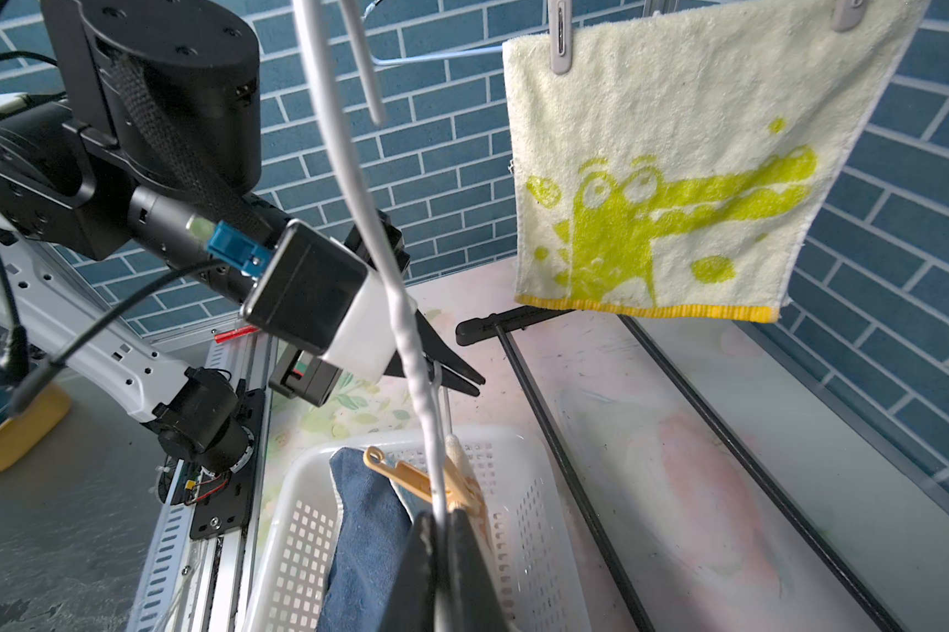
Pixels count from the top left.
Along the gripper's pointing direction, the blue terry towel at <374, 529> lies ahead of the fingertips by 16.1 centimeters.
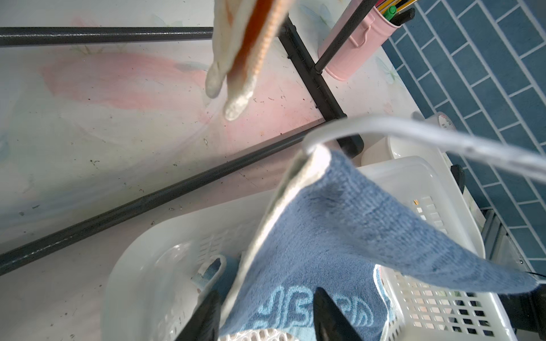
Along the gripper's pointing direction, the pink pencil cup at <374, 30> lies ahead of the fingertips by 31.4 centimeters.
